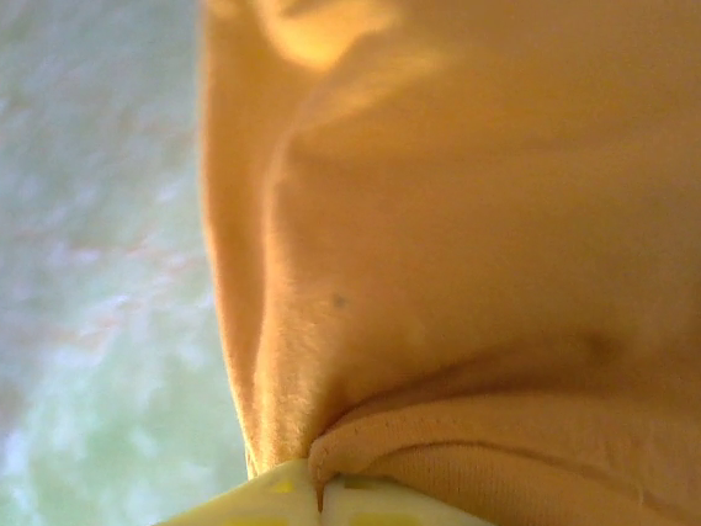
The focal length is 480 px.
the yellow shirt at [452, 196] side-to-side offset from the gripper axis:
Right 0.04 meters
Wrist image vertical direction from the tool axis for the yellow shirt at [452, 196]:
Up
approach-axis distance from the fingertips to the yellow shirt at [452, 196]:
0.06 meters
